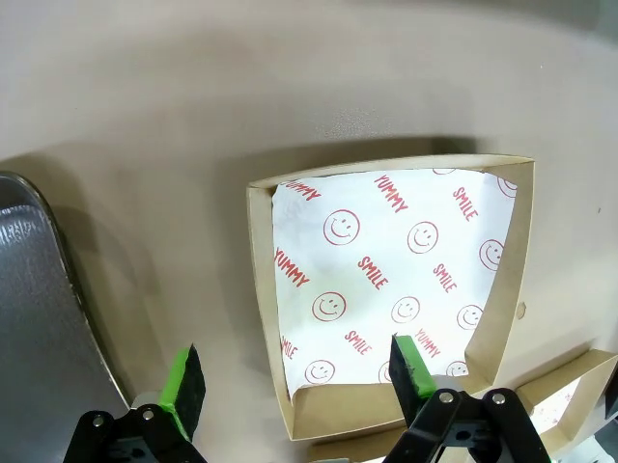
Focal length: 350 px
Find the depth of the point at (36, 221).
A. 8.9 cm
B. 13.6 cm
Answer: B
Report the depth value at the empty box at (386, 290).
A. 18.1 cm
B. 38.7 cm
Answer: A
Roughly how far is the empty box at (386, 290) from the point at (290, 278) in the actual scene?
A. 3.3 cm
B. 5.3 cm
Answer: B
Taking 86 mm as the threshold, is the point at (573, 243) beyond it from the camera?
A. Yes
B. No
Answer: A
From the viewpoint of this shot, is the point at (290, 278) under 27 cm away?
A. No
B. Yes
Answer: B
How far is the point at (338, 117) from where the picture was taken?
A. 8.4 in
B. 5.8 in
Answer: B
